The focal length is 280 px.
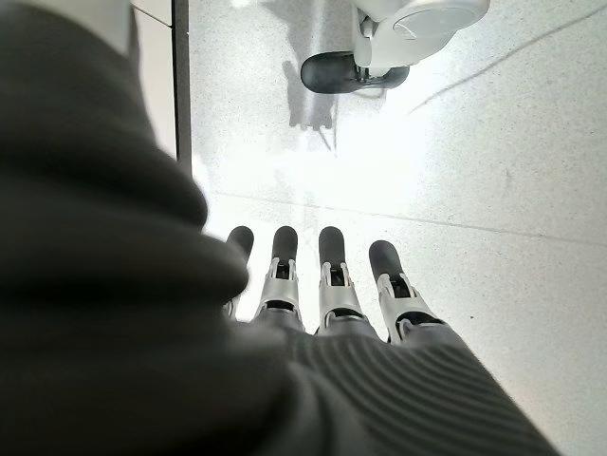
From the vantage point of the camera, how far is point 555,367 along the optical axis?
2.007ft

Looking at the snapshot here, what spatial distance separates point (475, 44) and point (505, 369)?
0.676m

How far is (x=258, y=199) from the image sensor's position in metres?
0.618

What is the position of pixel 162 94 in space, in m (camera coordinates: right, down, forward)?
(-0.196, -0.223, 0.461)

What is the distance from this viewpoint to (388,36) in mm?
265

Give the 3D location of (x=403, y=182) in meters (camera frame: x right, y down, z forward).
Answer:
(0.245, -0.095, 0.567)

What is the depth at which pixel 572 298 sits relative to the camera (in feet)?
1.856

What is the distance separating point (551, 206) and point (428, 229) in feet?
0.719

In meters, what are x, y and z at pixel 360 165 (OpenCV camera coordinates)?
(0.161, -0.131, 0.573)

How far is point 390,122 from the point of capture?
543 millimetres

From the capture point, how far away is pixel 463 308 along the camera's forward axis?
61.2cm

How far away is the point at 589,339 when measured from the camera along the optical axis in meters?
0.582

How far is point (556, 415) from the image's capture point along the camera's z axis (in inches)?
25.39

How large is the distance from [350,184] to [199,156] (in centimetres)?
33.1

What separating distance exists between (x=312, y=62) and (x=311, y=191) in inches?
9.41

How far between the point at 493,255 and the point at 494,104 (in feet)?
0.943

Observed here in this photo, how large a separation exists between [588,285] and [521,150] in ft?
1.033

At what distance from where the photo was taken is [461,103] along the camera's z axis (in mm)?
512
